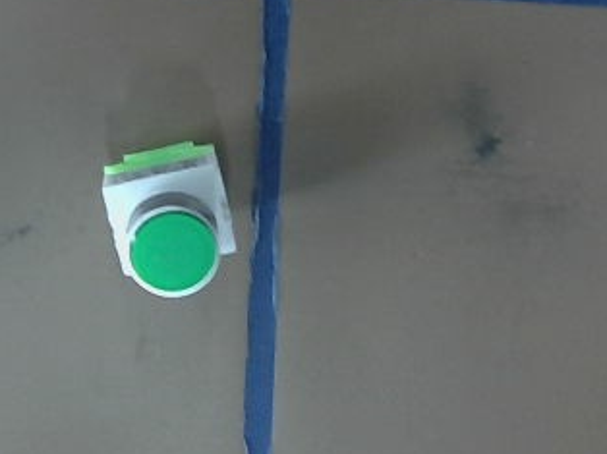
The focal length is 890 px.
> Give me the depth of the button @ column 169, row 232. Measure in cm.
24.7 cm.
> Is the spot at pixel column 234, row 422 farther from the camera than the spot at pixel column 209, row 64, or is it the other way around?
The spot at pixel column 234, row 422.
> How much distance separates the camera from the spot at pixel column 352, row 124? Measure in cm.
31.1 cm.
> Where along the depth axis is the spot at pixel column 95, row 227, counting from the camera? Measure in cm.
30.6 cm.
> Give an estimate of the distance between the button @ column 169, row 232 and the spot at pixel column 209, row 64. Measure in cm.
7.4 cm.
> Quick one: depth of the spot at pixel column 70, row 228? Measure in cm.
30.5 cm.
